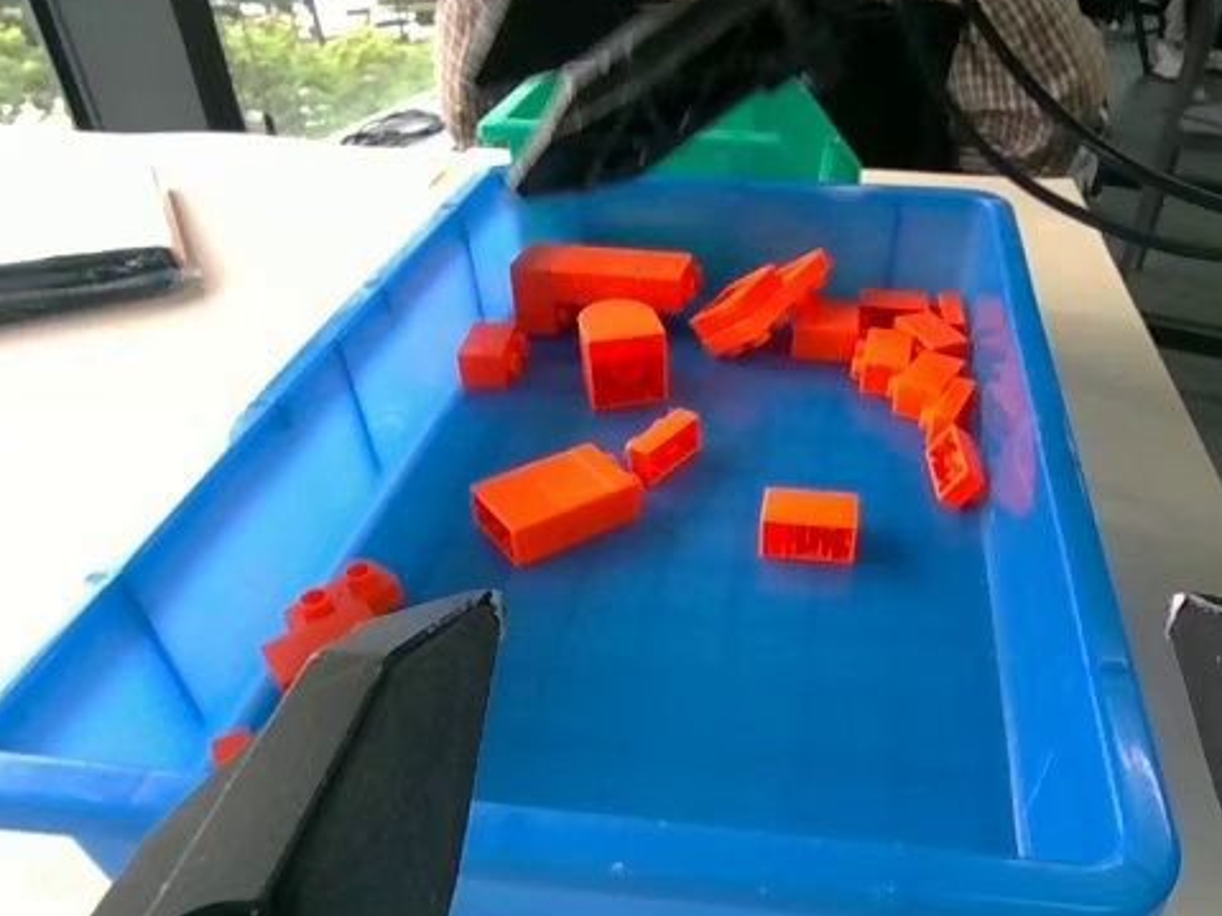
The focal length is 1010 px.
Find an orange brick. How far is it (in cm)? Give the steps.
Position in the image: (570, 496)
Opposite edges: (485, 530), (630, 472)
Size in the image = √((630 − 485)² + (530 − 472)²) = 156 px
True size ≈ 4.9 cm
Distance from the camera = focal length × true size ÷ size in the image = 1010 × 4.9 ÷ 156 = 31.7 cm
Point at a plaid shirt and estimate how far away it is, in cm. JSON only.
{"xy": [1070, 44], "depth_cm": 89.9}
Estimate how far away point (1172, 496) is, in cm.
36.1
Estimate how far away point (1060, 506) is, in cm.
25.2
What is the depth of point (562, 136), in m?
0.268
